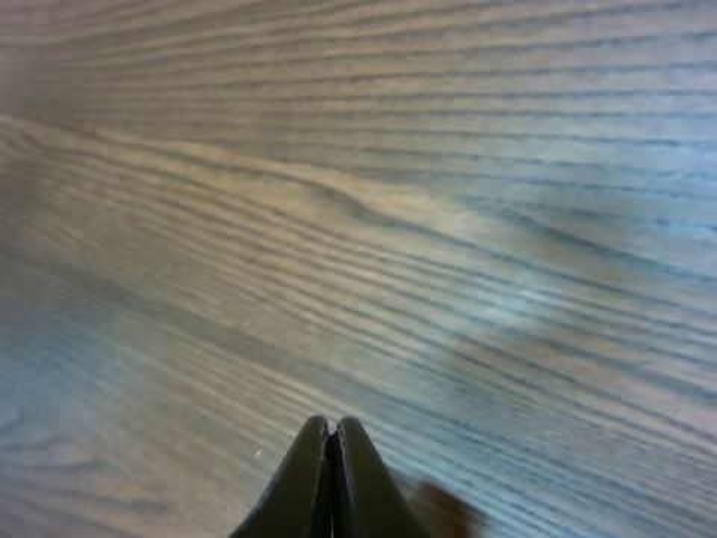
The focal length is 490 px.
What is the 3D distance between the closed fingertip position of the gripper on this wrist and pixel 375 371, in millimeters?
84

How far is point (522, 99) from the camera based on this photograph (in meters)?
0.157

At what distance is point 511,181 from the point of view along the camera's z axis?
0.158 meters

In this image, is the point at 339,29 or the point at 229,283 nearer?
the point at 339,29

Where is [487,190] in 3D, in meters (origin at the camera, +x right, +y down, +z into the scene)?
(0.042, -0.026, 0.161)

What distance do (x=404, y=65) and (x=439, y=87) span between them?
0.016 meters

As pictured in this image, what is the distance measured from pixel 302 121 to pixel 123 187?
0.333ft

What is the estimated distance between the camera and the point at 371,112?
0.177 meters

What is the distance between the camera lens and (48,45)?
0.250 meters

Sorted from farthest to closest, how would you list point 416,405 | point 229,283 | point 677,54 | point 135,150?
point 135,150
point 229,283
point 416,405
point 677,54

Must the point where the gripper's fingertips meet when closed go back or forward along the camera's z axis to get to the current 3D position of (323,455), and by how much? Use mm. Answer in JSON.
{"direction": "back", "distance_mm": 17}

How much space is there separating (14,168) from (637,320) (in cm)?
30.9

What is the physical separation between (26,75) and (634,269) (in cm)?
30.8

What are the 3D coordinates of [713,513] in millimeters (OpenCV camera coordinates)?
(97, 67, 139)

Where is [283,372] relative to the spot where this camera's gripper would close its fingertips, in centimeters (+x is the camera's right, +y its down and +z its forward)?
(-2.4, 0.7, 9.8)

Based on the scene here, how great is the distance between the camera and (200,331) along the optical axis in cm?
21.0

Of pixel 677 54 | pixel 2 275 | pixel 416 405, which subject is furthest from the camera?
pixel 2 275

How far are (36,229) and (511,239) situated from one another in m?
0.246

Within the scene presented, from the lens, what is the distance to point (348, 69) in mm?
181

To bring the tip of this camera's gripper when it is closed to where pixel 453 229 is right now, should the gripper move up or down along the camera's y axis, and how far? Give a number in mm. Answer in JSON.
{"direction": "up", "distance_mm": 48}

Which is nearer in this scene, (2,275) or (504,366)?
(504,366)

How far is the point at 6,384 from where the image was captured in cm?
26.7

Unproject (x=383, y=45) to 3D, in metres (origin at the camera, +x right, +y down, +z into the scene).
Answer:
(0.009, -0.081, 0.175)

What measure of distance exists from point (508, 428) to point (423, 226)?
0.072 meters

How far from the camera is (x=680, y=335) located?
0.463 feet

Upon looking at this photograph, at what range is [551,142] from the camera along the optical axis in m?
0.154

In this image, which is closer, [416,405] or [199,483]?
[416,405]
